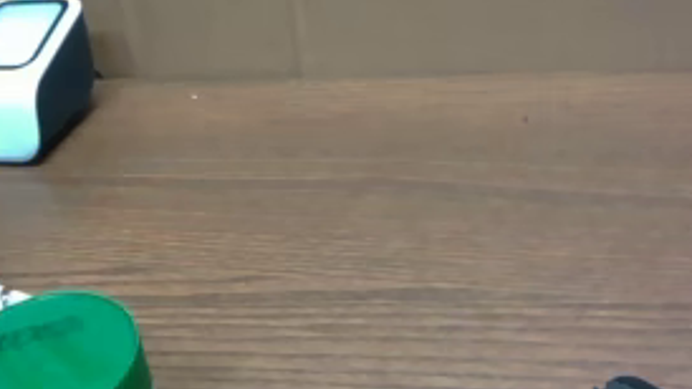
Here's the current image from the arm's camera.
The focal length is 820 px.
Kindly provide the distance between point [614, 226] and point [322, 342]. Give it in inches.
Around 6.6 in.

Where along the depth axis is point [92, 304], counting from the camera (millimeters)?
I'd say 280 mm.

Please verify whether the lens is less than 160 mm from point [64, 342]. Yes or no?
No.

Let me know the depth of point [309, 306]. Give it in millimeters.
It's roughly 407 mm from the lens.

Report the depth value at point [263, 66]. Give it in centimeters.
It's about 65.4 cm away.

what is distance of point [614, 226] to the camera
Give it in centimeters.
Somewhere near 45.0 cm.

